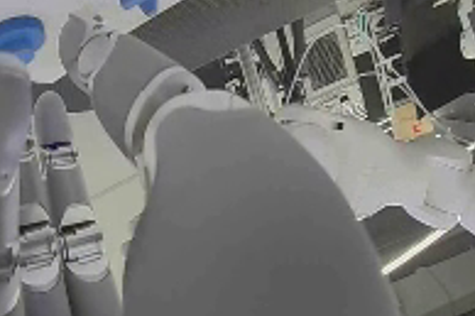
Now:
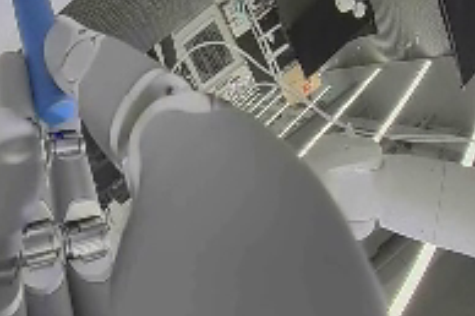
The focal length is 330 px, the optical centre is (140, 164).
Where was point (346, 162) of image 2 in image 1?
[439, 154]
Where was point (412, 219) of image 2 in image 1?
out of view
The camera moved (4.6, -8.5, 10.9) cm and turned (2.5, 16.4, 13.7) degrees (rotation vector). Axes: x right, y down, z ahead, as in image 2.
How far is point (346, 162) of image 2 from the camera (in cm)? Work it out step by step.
In image 1: (439, 154)
Lens distortion: too large to triangulate
Estimated depth ~ 38.5 cm
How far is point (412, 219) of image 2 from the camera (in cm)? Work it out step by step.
In image 1: out of view, so can't triangulate
Estimated depth ~ 34.0 cm
